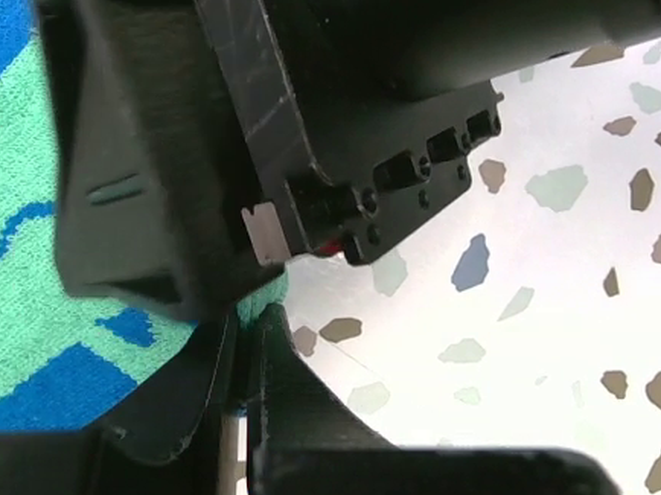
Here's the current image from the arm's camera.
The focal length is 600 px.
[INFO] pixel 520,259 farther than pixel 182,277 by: 111 mm
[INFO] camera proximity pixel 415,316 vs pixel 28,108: pixel 28,108
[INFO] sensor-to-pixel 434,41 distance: 81 mm
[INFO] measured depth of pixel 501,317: 206 mm
